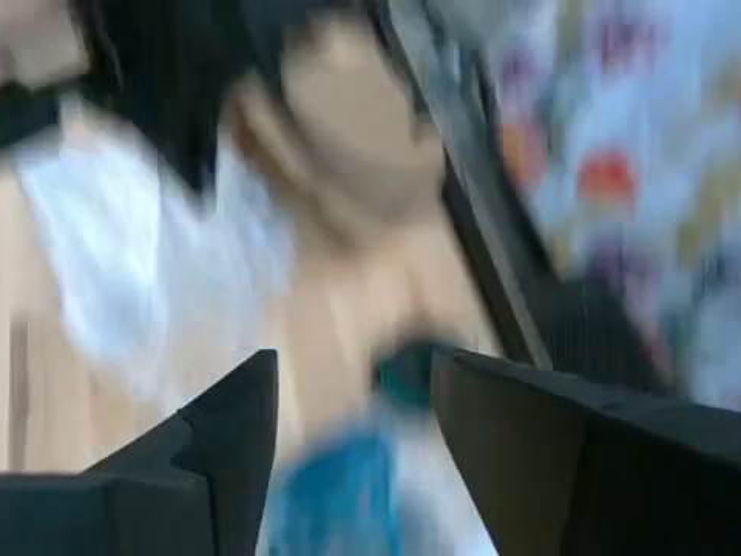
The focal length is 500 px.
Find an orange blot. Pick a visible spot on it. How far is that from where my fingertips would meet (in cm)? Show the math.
Where the fingertips would meet: at (357, 366), depth ≈ 10.9 cm
Orange blot: at (605, 183), depth ≈ 117.3 cm
Forward = object depth - fingertip depth = 117.3 - 10.9 = 106.4 cm
Right of the fingertips ≈ 69.1 cm
Down from the fingertips ≈ -25.0 cm
Total distance = sqrt(forward^2 + right^2 + down^2) = sqrt(106.4^2 + 69.1^2 + (-25.0)^2) = 129.3 cm
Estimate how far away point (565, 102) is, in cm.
125.8
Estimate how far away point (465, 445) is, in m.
0.091
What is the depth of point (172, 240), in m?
0.371
